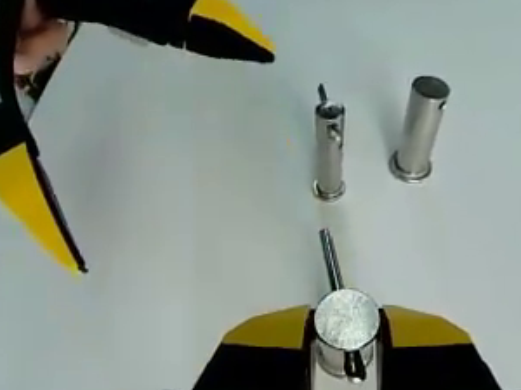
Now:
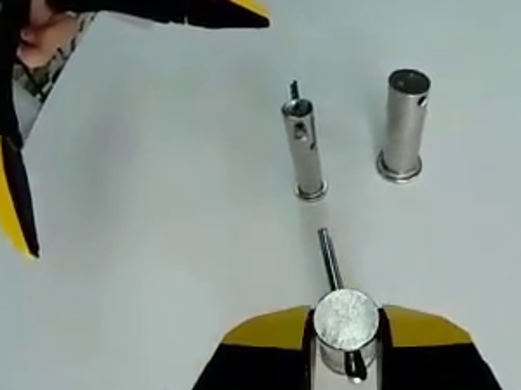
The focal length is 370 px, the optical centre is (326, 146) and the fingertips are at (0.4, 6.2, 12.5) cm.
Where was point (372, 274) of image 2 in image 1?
[376, 274]
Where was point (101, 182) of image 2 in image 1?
[106, 186]
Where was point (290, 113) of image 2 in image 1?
[323, 115]
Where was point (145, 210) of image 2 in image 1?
[155, 213]
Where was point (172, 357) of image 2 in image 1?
[176, 358]
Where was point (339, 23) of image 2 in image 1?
[339, 31]
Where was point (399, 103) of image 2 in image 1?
[419, 106]
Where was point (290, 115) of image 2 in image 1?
[323, 116]
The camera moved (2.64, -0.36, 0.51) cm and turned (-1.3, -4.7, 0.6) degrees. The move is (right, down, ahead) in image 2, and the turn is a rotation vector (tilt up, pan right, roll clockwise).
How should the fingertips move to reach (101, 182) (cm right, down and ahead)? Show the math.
Match in image 1: (106, 186)
Lens distortion: too large to triangulate
Depth ≈ 22.1 cm
Right of the camera ≈ -15.6 cm
Down from the camera ≈ 2.5 cm
From the fingertips = (right, down, depth) − fingertips = (-15.6, 2.5, 22.1) − (0.4, 6.2, 12.5) = (-16.0, -3.7, 9.6) cm
Between the fingers? no
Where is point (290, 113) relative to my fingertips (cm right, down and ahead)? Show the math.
Match in image 1: (323, 115)
Lens distortion: small
Without the rotation = (323, 115) rotated by (1.3, 4.7, -0.6) degrees = (353, 106)
Parallax in x = 353 − 290 = 63 px
Pixels from centre = 353 − 326 = 27 px
Depth = (focal length × move right − pixels from centre × move ahead) ÷ parallax = (370 × 2.64 − 27 × 0.51) ÷ 63 = (976.8 − 13.77) ÷ 63 = 963.03 ÷ 63 = 15.3 cm
Right of the camera = (x − centre x) × depth ÷ focal length = (290 − 326) × 15.3 ÷ 370 = -1.5 cm
Down from the camera = (y − centre y) × depth ÷ focal length = (113 − 146) × 15.3 ÷ 370 = -1.4 cm
From the fingertips = (right, down, depth) − fingertips = (-1.5, -1.4, 15.3) − (0.4, 6.2, 12.5) = (-1.9, -7.6, 2.8) cm
Between the fingers? no
